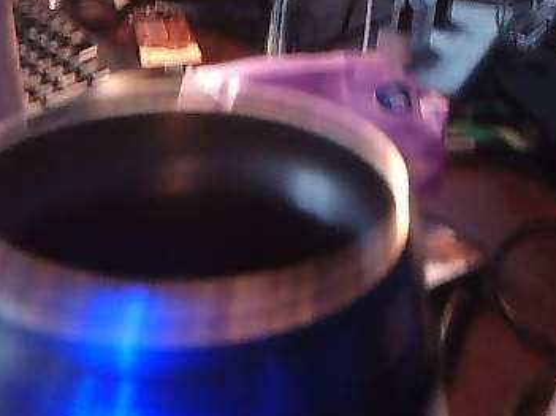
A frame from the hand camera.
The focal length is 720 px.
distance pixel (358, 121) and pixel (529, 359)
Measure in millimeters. Looks like 149 millimetres.
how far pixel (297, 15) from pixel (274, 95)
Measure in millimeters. Around 400 millimetres, point to point.
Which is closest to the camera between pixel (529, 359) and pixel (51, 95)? Pixel (529, 359), I think.
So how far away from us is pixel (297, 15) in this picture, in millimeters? 769 millimetres, roughly.
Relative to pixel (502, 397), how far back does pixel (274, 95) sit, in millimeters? That's about 67 millimetres.
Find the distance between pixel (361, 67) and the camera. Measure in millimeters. I'd say 428 millimetres.
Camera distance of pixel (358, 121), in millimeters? It's 401 millimetres away.
